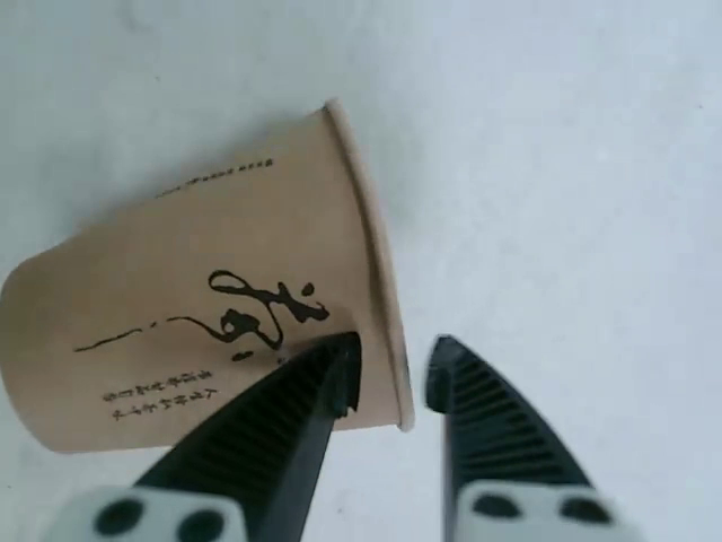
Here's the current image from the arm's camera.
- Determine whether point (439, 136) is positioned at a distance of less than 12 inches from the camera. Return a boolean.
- true
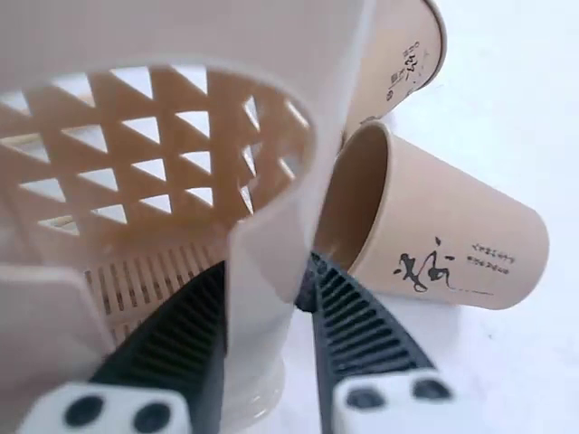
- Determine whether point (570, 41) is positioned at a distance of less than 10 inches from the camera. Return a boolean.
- false
